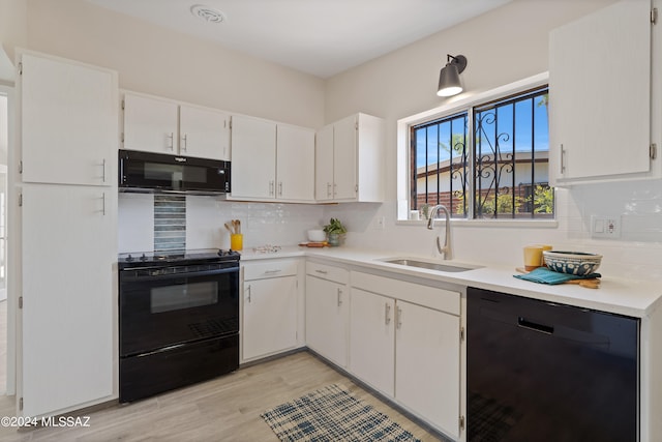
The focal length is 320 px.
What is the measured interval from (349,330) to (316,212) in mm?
1619

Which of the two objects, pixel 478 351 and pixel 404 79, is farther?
pixel 404 79

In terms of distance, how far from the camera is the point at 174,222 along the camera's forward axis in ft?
9.19

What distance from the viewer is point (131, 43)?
8.63 ft

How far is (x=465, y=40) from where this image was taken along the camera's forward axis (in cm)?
243

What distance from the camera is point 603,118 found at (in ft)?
4.93

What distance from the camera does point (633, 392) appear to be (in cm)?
114

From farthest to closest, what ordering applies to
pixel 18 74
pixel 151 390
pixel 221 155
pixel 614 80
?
1. pixel 221 155
2. pixel 151 390
3. pixel 18 74
4. pixel 614 80

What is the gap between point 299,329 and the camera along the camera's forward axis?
294 cm

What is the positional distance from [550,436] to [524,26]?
2333 mm

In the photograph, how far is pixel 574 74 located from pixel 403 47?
64.5 inches

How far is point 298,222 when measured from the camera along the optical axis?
3584 millimetres

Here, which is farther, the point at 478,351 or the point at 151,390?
the point at 151,390

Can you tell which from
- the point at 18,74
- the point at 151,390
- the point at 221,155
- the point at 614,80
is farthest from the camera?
the point at 221,155

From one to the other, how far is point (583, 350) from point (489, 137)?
1648 mm

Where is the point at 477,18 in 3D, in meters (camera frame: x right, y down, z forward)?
(1.08, -1.49, 2.36)

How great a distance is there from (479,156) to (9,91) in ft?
11.2

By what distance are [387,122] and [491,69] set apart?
0.99 meters

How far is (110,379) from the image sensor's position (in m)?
2.09

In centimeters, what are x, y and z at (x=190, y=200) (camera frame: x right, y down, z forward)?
(-126, -19, 288)

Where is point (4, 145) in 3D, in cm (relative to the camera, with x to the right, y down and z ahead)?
(-418, -97, 410)

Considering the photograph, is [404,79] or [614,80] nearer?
[614,80]

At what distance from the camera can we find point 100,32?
8.21 feet
